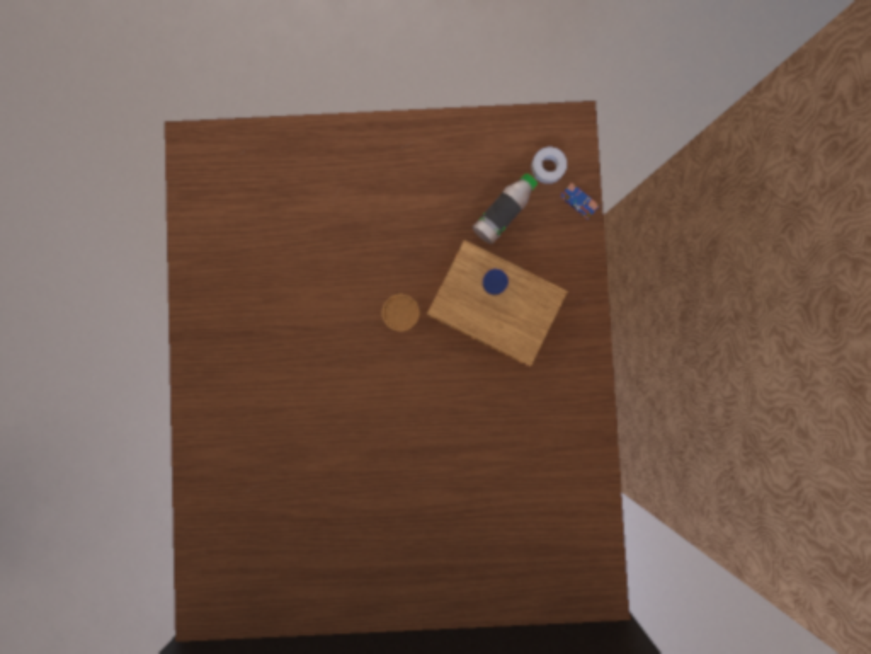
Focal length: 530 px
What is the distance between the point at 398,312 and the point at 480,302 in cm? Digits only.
15.3
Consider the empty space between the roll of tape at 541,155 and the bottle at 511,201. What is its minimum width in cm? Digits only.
1.6
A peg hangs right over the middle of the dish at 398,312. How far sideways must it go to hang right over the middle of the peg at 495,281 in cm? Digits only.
17.6
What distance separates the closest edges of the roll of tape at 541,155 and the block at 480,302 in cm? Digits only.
17.2
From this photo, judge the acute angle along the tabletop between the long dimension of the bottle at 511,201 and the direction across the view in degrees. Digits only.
49
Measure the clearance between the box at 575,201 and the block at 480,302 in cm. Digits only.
14.6
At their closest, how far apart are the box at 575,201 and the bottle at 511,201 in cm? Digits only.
5.0
